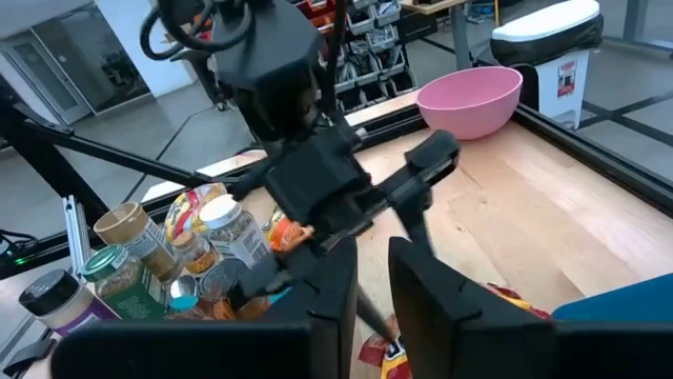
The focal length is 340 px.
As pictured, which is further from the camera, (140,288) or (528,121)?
(528,121)

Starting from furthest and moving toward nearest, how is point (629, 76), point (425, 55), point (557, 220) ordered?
point (425, 55) > point (629, 76) > point (557, 220)

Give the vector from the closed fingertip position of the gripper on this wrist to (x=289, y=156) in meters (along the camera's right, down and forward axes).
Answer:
(-0.039, -0.039, 0.089)

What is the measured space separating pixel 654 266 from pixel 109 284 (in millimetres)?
507

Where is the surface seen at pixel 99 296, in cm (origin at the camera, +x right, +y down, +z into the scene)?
(-25.6, 11.3, 36.2)

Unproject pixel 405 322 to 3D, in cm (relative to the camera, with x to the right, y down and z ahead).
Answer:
(1.8, 3.4, 8.9)

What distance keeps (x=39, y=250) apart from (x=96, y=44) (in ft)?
18.06

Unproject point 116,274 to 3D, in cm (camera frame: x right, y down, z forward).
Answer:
(-23.3, 8.7, 35.6)

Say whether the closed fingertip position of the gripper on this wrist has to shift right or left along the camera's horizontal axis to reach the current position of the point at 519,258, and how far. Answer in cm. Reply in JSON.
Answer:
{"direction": "right", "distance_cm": 16.4}

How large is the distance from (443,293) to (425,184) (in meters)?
0.17

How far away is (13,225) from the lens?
3113mm

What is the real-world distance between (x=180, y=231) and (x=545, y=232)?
0.47m

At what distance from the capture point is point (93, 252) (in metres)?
0.59

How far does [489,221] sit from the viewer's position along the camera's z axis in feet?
1.23

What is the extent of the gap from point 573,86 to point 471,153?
5.258 feet

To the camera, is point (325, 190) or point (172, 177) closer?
point (325, 190)

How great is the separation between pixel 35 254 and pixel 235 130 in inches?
113.34

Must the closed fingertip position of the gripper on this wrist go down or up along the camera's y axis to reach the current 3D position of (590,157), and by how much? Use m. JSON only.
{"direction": "up", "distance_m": 0.057}

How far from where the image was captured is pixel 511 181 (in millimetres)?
414

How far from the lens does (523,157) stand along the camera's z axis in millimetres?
444

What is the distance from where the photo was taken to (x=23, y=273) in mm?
641

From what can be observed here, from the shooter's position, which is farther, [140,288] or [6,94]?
[6,94]

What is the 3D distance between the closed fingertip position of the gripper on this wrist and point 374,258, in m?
0.28

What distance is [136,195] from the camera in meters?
3.01

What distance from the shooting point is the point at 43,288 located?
342mm

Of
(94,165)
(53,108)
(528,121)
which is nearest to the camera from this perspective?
(528,121)

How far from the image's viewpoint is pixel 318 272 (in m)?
0.08
